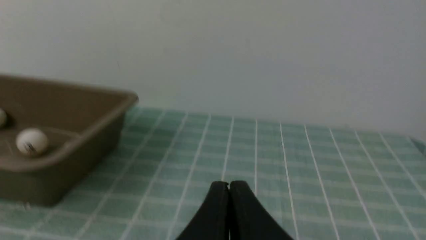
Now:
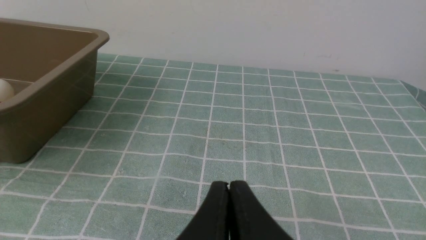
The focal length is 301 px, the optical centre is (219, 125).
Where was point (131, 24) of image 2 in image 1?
[156, 80]
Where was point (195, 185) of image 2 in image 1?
hidden
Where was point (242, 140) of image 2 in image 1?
hidden
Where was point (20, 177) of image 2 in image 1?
[49, 220]
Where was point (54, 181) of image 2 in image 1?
[78, 224]
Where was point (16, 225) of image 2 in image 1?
out of view
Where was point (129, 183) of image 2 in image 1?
[146, 231]
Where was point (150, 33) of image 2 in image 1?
[173, 89]
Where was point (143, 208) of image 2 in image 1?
out of view
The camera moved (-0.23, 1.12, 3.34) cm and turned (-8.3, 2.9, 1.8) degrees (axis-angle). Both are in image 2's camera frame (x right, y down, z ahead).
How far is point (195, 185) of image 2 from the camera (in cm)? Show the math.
Same point in image 1: hidden, so can't triangulate
Estimated depth ≈ 33.0 cm
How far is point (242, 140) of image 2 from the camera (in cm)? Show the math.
Same point in image 1: hidden, so can't triangulate
Estimated depth ≈ 40.0 cm
